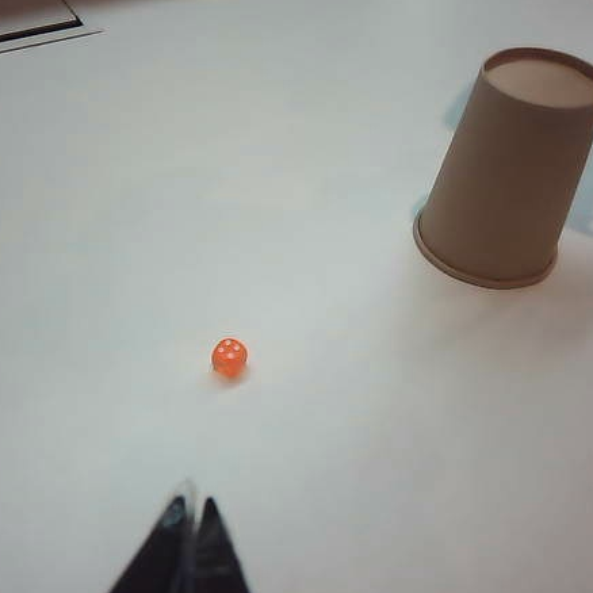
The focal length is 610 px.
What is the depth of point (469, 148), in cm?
27.4
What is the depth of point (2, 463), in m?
0.234
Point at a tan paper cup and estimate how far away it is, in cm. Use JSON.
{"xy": [490, 221], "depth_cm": 28.1}
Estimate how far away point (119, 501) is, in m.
0.224
